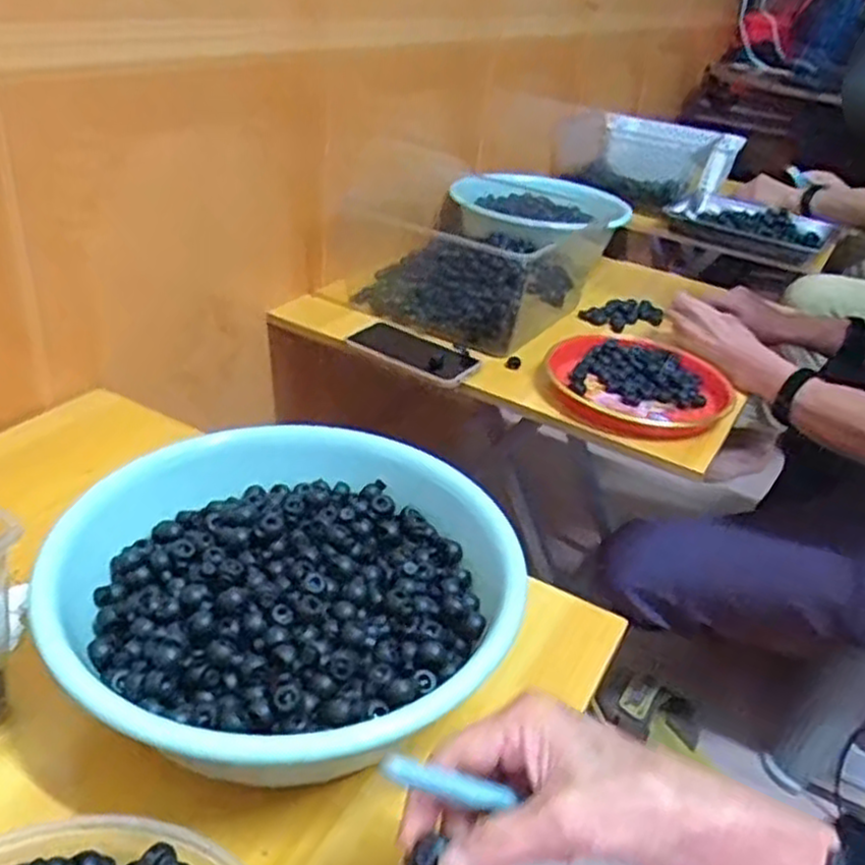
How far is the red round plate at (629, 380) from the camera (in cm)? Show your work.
Edges: (546, 374), (736, 393)
Physical size ≈ 22.5 cm
Size in the image = √((736 − 546)² + (393 − 374)²) = 191 px
Focal length ≈ 780 px
Depth = focal length × physical size ÷ size in the image = 780 × 22.5 ÷ 191 = 91.9 cm
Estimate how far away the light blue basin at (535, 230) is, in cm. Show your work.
Edges: (447, 193), (630, 221)
Physical size ≈ 28.6 cm
Size in the image = √((630 − 447)² + (221 − 193)²) = 185 px
Depth = focal length × physical size ÷ size in the image = 780 × 28.6 ÷ 185 = 120.6 cm
